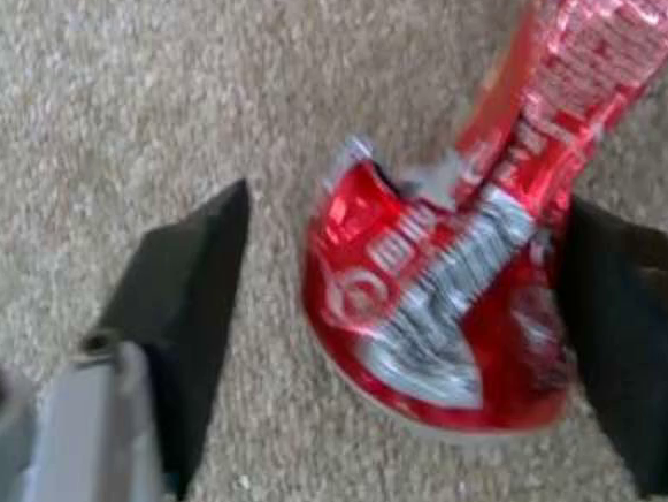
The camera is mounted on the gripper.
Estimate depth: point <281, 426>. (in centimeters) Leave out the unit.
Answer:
14.5
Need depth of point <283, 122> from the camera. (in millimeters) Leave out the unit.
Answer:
142
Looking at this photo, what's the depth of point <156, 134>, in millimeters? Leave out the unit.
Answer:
150
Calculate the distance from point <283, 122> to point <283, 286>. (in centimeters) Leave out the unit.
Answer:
3.2
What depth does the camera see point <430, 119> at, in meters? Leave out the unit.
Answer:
0.135
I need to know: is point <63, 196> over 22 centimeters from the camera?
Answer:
Nope.
